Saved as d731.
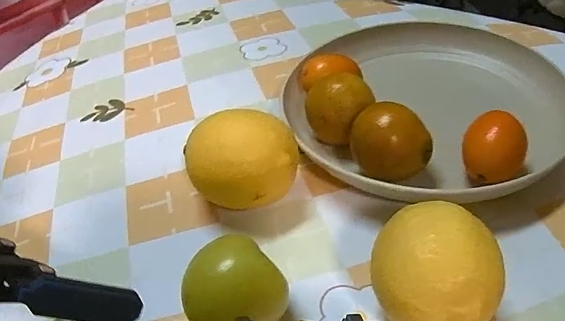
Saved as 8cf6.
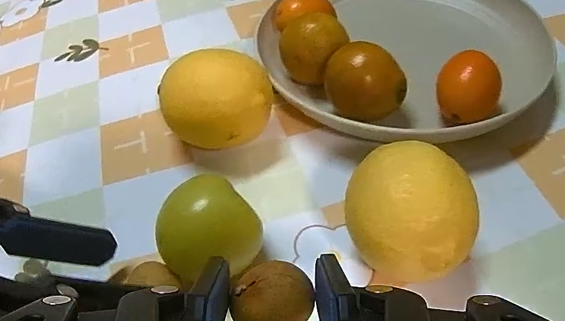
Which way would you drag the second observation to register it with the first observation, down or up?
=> down
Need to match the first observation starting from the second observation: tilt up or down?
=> up
